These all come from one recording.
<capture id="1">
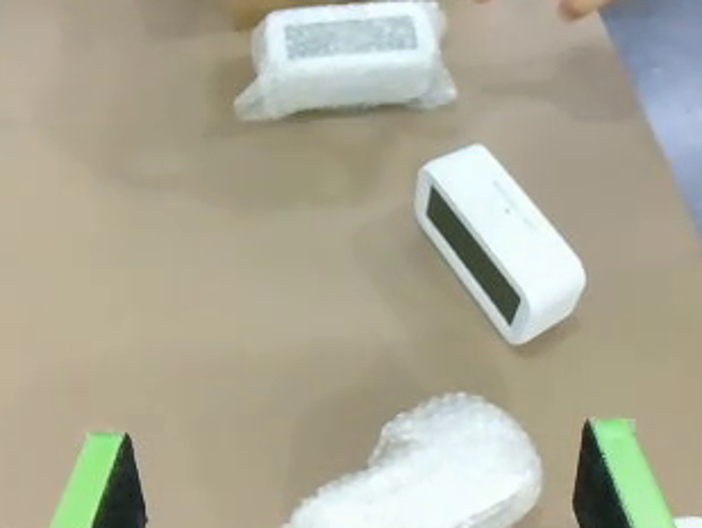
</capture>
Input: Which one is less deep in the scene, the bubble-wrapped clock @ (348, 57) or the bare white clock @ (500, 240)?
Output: The bare white clock
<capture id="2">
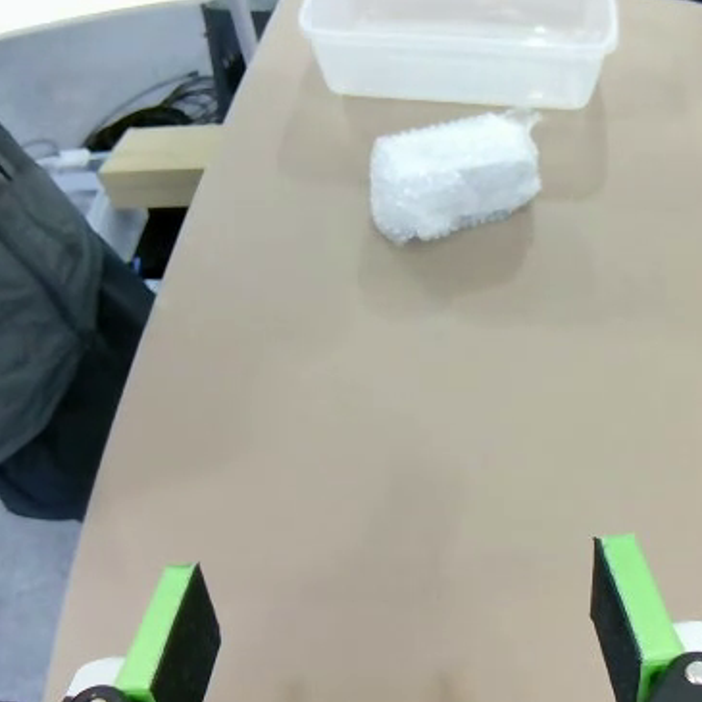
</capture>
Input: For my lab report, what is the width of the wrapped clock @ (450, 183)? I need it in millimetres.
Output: Approximately 96 mm
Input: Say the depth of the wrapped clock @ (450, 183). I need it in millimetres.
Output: Approximately 578 mm
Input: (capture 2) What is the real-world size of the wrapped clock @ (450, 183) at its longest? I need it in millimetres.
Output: Approximately 154 mm
